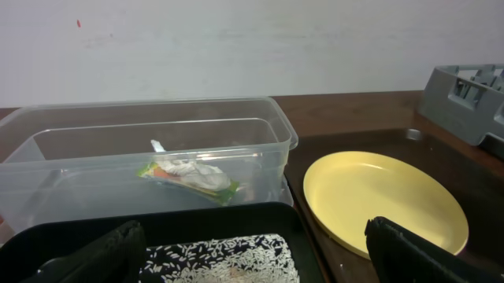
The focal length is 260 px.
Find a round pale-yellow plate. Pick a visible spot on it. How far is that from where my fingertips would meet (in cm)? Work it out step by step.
Where the fingertips would meet: at (251, 232), depth ≈ 9.5 cm
Round pale-yellow plate: at (363, 185), depth ≈ 35.2 cm
Ahead = object depth − fingertip depth = 35.2 − 9.5 = 25.7 cm
Right of the fingertips ≈ 15.2 cm
Down from the fingertips ≈ 2.7 cm
Distance = √(ahead² + right² + down²) = √(25.7² + 15.2² + 2.7²) = 30.0 cm
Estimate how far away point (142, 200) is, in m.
0.263
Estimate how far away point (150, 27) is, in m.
0.501
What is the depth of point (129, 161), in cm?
23.2
